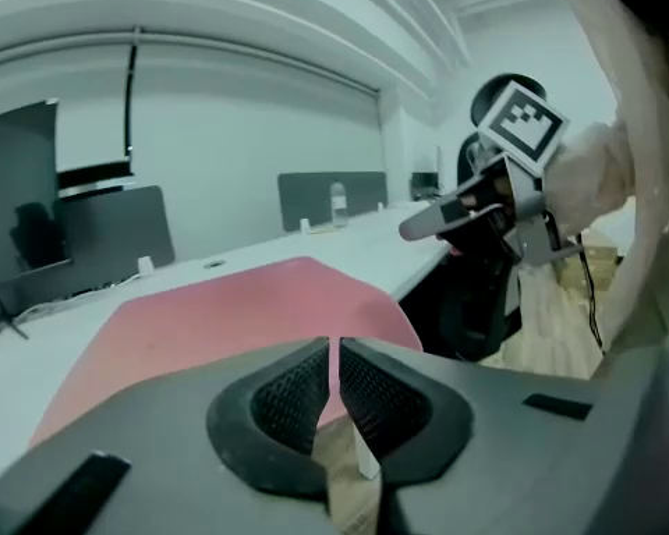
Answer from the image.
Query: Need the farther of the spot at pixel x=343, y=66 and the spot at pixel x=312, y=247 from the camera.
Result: spot at pixel x=343, y=66
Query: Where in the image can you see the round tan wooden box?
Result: Round tan wooden box not visible.
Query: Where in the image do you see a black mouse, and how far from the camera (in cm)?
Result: Black mouse not found.
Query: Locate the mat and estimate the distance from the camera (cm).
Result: x=209, y=311, 30.0 centimetres
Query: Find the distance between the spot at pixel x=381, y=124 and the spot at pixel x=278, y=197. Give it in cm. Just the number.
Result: 119.8
